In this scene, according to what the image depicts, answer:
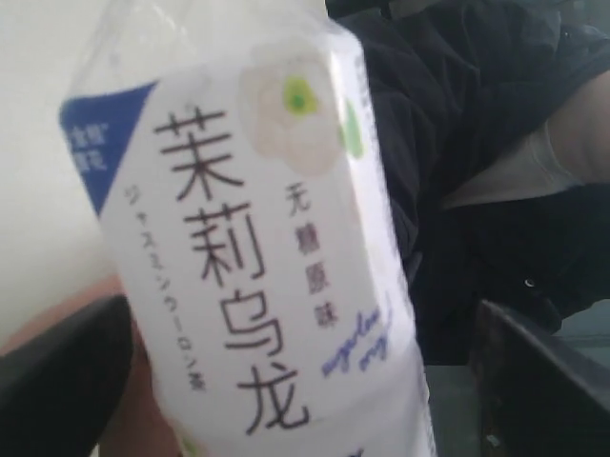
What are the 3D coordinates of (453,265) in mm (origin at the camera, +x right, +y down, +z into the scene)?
(169, 65, 529)

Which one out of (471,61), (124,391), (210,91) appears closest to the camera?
(210,91)

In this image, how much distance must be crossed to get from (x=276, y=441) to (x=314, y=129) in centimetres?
5.4

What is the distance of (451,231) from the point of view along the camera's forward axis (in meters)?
0.530

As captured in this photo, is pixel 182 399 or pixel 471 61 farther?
pixel 471 61

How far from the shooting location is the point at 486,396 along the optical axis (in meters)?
0.112

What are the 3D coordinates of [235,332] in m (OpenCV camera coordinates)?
(-0.011, 0.021, 0.078)

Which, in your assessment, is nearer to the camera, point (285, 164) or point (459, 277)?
point (285, 164)

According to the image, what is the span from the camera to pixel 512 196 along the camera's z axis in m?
0.492

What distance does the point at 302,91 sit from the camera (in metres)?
0.070

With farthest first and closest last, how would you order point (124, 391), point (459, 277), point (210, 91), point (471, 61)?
point (459, 277) → point (471, 61) → point (124, 391) → point (210, 91)

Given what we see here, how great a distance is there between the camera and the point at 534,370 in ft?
0.304

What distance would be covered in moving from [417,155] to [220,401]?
0.339 meters

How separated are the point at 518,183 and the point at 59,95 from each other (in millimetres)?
423

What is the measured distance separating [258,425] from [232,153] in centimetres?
4.8

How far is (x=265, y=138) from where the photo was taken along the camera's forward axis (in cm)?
7.1

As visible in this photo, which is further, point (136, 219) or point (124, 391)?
point (124, 391)

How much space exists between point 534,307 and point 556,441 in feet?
1.597

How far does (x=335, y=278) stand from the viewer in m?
0.080

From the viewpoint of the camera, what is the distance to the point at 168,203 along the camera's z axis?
7.2cm

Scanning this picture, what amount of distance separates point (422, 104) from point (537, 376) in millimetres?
338

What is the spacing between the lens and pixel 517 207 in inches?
19.76

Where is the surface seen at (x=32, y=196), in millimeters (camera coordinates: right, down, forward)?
(-114, -5, 201)
